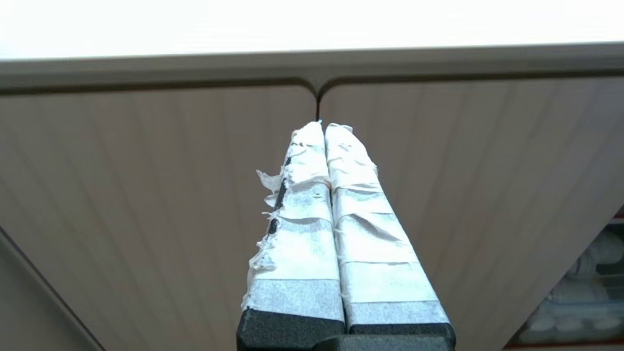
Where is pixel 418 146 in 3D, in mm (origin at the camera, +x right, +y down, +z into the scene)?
(117, -33, 450)

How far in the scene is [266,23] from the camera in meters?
0.40

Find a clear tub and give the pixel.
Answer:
(598, 300)

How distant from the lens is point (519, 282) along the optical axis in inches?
26.95

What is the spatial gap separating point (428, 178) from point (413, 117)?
3.92 inches

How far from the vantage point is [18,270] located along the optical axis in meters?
0.62

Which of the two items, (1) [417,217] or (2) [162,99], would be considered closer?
(2) [162,99]

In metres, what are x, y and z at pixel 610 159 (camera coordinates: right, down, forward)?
(0.348, -0.019, 0.484)

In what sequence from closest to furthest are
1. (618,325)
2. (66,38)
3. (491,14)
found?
(66,38), (491,14), (618,325)

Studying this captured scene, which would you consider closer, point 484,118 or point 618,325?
point 484,118

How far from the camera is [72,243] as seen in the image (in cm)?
54.0

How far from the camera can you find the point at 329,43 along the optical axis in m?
0.37

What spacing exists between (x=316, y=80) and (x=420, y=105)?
0.355 feet

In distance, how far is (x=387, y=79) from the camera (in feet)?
1.29

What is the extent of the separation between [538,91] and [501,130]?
5.3 centimetres

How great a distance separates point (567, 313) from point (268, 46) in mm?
906

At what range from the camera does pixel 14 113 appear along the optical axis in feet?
1.25

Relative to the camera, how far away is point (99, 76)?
36.4 cm
